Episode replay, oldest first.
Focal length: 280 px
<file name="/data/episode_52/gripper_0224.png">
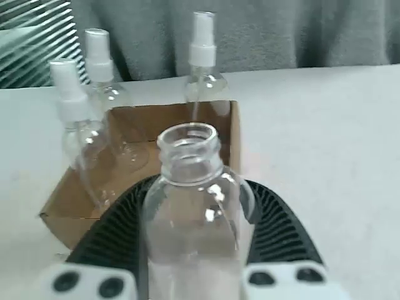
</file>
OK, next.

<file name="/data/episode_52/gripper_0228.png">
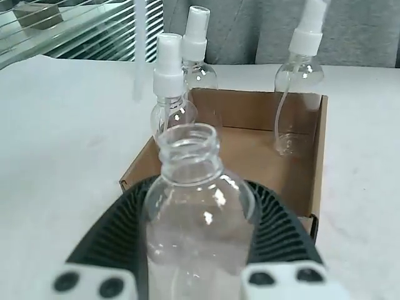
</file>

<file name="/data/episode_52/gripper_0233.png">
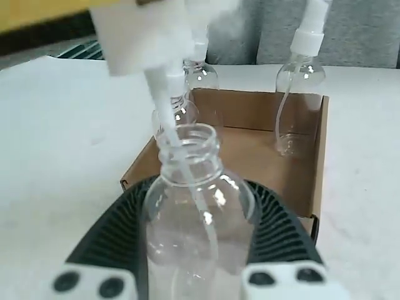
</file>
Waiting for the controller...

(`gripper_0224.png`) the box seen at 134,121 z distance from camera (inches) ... 13.7
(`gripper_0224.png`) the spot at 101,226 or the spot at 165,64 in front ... spot at 101,226
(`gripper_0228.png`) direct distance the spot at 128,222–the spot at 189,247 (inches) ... 1.0
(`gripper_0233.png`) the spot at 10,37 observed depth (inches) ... 2.7
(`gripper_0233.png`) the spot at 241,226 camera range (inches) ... 4.5
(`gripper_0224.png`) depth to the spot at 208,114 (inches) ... 12.0
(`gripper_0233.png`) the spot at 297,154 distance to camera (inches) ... 12.7
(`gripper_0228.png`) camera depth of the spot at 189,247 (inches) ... 4.4
